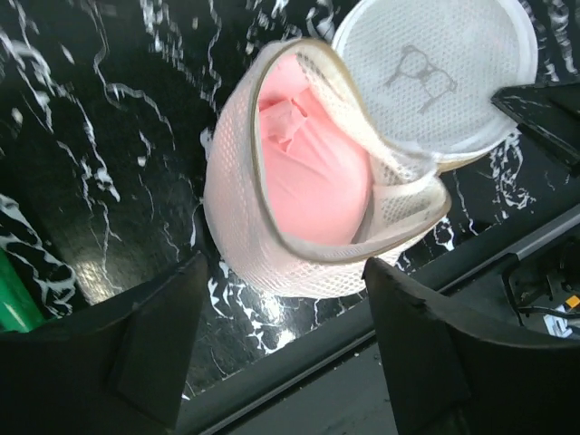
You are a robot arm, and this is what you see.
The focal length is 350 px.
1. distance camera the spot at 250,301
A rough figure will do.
In this image, the depth of the spot at 250,301 is roughly 310 millimetres.
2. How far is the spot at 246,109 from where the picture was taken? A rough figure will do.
From where the picture was taken, the spot at 246,109 is about 195 millimetres away.
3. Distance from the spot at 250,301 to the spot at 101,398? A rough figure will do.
The distance from the spot at 101,398 to the spot at 250,301 is 243 millimetres.
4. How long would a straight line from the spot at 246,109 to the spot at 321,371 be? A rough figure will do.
The Euclidean distance from the spot at 246,109 to the spot at 321,371 measures 249 millimetres.
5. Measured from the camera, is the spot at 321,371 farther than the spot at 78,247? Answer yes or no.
Yes.
